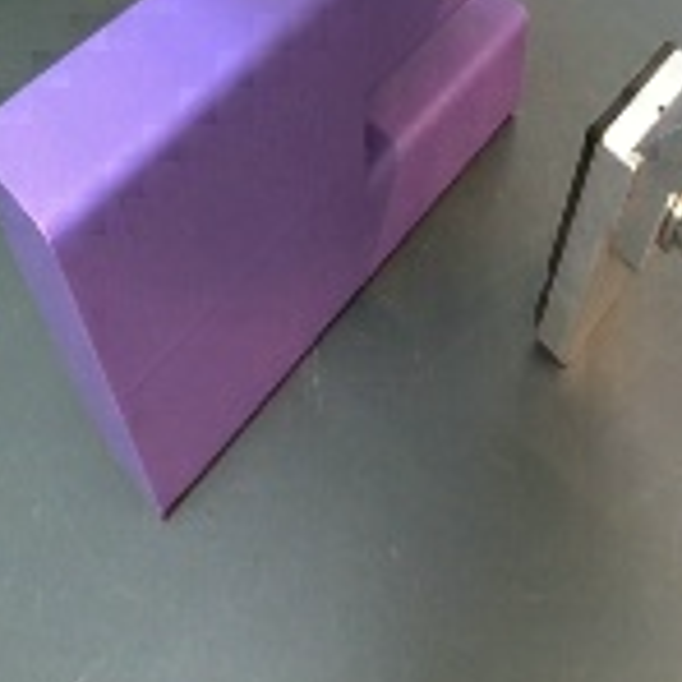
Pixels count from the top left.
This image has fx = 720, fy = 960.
depth from camera for the point at (122, 592)
In millimetres, please. Just the number.
115
Find the distance between the point at (135, 647) and the camera. In millimetres, please. Just the number.
111
How far do you reckon the point at (458, 168) is from the point at (112, 463)? In millimetres, please. Just the number.
80
Distance of the point at (569, 2) from the lens? In millimetres, please. Just the number.
177
